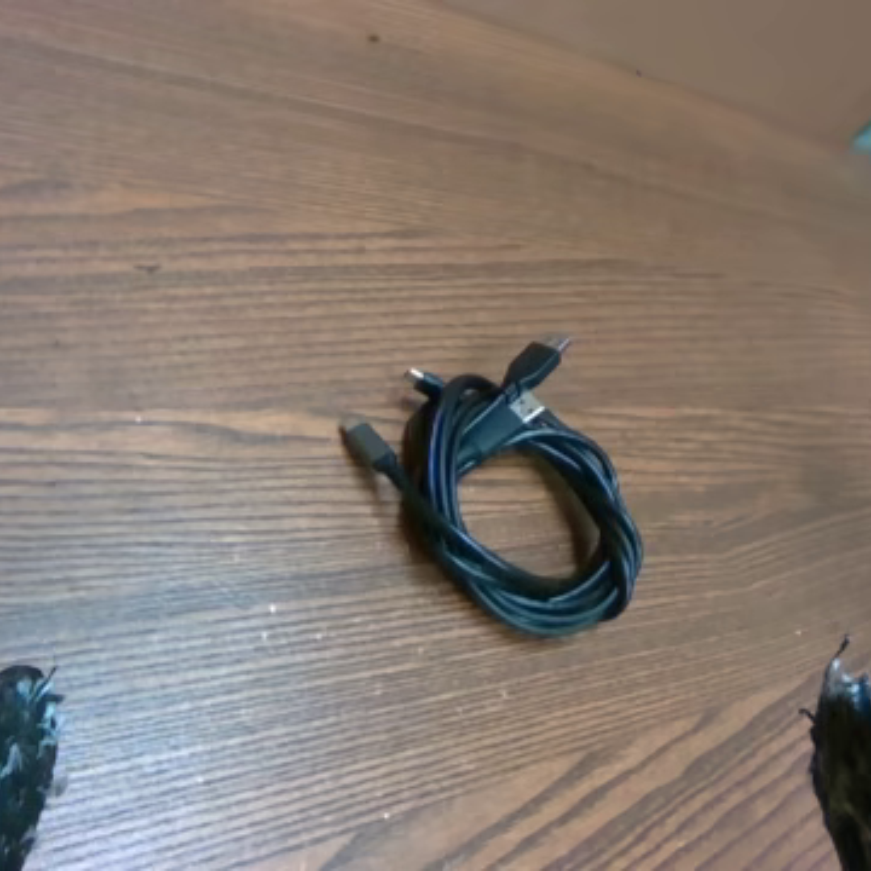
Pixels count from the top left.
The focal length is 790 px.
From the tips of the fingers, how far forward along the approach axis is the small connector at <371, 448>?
Looks like 23 cm.
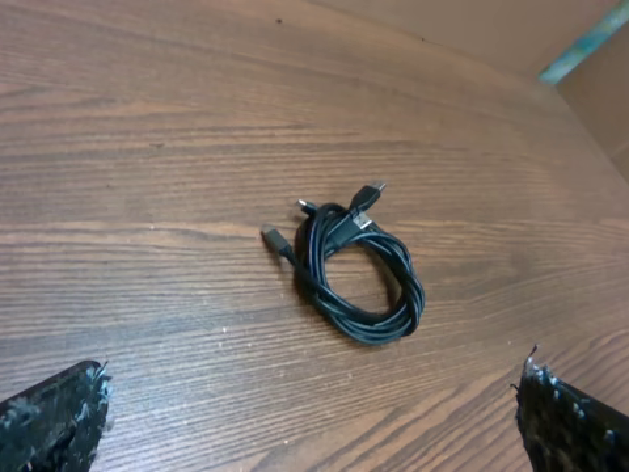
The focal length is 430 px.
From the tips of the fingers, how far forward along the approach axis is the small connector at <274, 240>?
Looks like 23 cm.
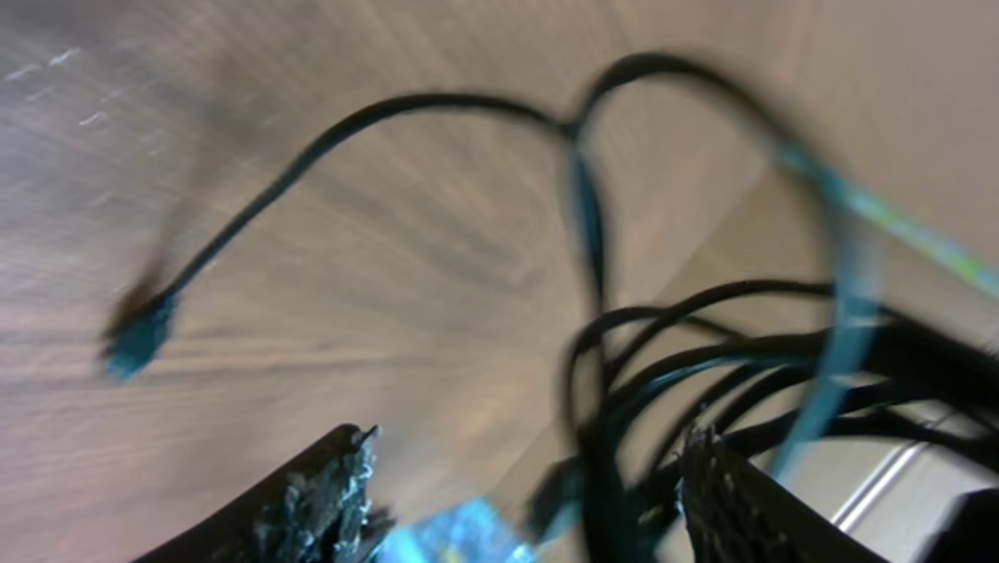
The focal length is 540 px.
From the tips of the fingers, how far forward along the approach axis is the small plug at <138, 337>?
Looks like 11 cm.
